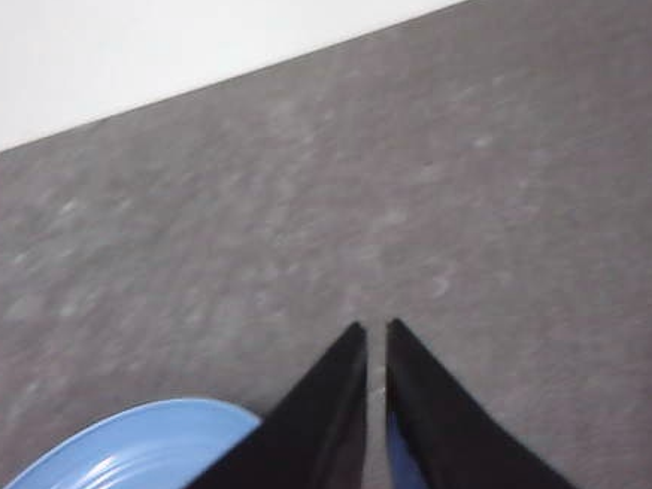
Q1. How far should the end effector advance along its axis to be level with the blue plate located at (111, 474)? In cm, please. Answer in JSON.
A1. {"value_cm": 16.0}

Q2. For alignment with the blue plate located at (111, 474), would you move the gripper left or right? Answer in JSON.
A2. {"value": "left"}

